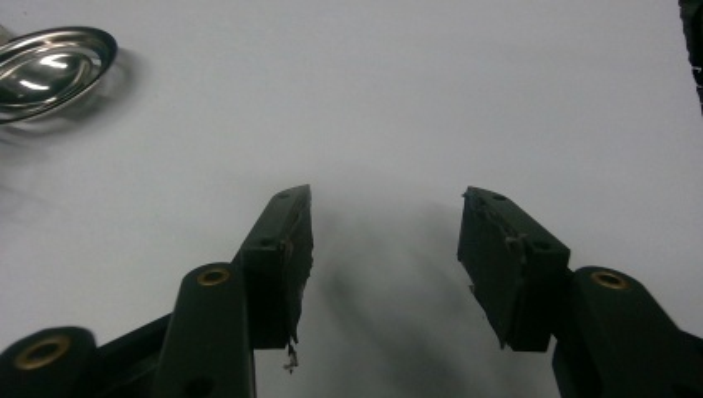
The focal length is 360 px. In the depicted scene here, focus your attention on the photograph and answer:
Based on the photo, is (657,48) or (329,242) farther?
(657,48)

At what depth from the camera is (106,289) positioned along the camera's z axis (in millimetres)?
116

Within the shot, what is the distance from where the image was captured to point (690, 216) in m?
0.124

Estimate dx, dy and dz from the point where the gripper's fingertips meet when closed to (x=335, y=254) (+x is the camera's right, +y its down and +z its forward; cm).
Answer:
(-1.4, 1.2, 0.9)

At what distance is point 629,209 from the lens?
126mm

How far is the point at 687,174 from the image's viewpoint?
0.438 feet

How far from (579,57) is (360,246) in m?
0.144

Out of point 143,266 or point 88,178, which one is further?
point 88,178

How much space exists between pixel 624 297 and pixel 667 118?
0.135 meters

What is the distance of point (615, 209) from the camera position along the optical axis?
0.414 feet

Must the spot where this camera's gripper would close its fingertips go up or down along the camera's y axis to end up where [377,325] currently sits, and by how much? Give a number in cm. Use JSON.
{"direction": "down", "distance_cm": 3.2}

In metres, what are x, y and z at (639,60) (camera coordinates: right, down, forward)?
(0.136, -0.065, 0.169)

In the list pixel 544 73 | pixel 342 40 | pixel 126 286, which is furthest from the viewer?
pixel 342 40

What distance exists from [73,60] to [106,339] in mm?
144

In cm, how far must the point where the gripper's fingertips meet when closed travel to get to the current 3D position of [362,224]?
1.6

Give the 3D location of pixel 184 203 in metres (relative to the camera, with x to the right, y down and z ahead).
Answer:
(-0.062, 0.002, 0.134)

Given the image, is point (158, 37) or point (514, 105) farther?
point (158, 37)

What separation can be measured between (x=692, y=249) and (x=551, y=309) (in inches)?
3.49

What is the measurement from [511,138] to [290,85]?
0.329ft

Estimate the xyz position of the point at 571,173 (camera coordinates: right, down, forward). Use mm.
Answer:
(84, -10, 136)

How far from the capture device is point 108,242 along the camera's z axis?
126 millimetres

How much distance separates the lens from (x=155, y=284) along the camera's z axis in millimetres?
117

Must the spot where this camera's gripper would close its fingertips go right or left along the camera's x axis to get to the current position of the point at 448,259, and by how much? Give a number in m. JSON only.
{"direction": "right", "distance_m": 0.023}

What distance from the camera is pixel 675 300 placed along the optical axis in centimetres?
10.9

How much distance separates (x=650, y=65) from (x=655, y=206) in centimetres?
8.3

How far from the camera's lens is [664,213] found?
12.5cm

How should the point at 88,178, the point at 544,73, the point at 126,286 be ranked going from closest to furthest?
the point at 126,286 < the point at 88,178 < the point at 544,73
